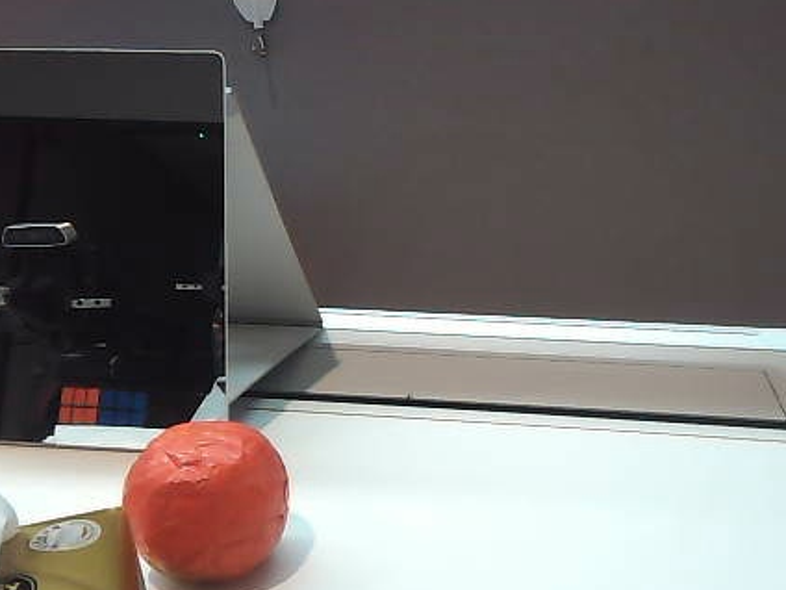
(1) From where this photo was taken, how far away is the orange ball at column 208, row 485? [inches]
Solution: About 14.2 in.
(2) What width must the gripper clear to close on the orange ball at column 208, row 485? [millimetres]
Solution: About 69 mm.
